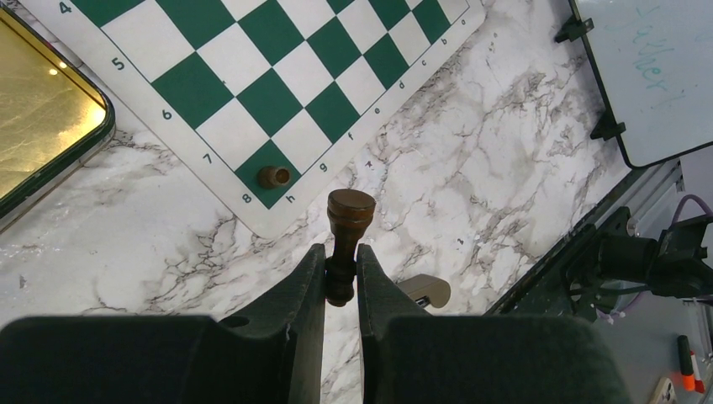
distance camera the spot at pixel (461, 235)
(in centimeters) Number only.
38.1

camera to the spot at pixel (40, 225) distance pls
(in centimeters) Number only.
20.2

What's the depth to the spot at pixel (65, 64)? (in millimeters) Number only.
176

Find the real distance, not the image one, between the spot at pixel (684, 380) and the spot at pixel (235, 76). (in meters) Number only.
0.962

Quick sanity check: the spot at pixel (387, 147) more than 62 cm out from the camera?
no

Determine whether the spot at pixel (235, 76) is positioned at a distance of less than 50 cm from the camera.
yes

